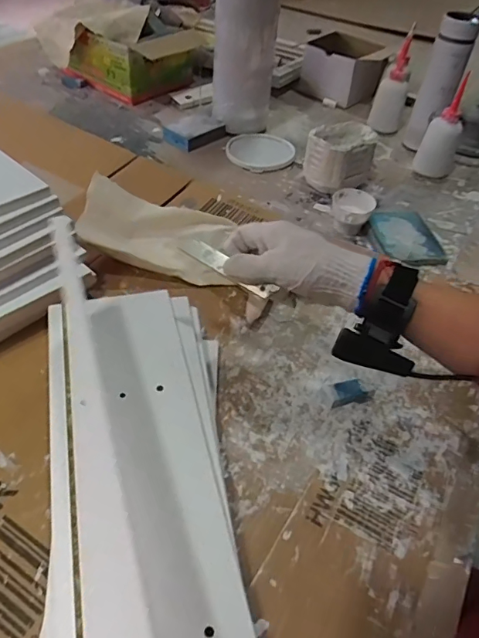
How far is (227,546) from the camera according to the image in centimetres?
34.5

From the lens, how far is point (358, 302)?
417 millimetres

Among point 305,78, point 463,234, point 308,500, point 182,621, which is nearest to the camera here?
point 182,621

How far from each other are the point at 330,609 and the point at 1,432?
0.334 meters

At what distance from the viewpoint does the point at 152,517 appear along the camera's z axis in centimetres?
35.0

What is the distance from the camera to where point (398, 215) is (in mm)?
770

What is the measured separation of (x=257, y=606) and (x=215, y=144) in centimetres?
76.8

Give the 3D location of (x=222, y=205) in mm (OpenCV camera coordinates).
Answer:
(-26, -175, 737)

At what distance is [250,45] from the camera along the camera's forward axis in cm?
84.7

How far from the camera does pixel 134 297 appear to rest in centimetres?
49.2

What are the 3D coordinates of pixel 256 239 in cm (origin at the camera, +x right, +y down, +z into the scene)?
(1.5, -7.3, 43.9)

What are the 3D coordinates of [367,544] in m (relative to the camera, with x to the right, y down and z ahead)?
(0.111, 0.195, 0.414)

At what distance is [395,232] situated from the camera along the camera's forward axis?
733 mm

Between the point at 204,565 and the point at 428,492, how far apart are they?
23.4 centimetres

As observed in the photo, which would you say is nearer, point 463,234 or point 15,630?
point 15,630

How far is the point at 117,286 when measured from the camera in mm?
614

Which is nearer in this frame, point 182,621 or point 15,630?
point 182,621

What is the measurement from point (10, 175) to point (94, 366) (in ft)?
0.822

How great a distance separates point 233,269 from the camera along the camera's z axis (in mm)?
439

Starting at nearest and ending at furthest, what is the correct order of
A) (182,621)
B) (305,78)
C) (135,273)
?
(182,621), (135,273), (305,78)

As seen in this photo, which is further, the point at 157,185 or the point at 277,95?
the point at 277,95

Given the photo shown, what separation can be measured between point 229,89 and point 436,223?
44.4 centimetres

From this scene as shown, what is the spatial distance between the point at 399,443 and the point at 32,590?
0.351 metres
